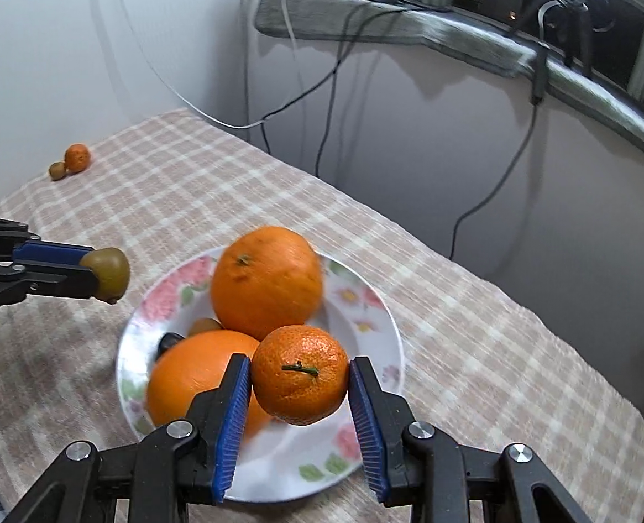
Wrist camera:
How far away from the viewer does the point at (382,90) sit? Approximately 42.6 centimeters.
Camera-to-table at (460,350) range? Approximately 24.8 centimeters.
Please tell me the depth of the mandarin at (300,374) as seen from the camera. Approximately 10.8 centimeters.
need distance the mandarin at (300,374) to the table at (460,350) Approximately 18.5 centimeters.
Which of the point at (210,148) and the point at (498,298) is at the front, depth-wise? The point at (498,298).
I'm trying to tell which is farther from the camera, the point at (543,449) or the point at (139,424). The point at (543,449).
Camera distance of the point at (584,337)? Approximately 37.5 centimeters.
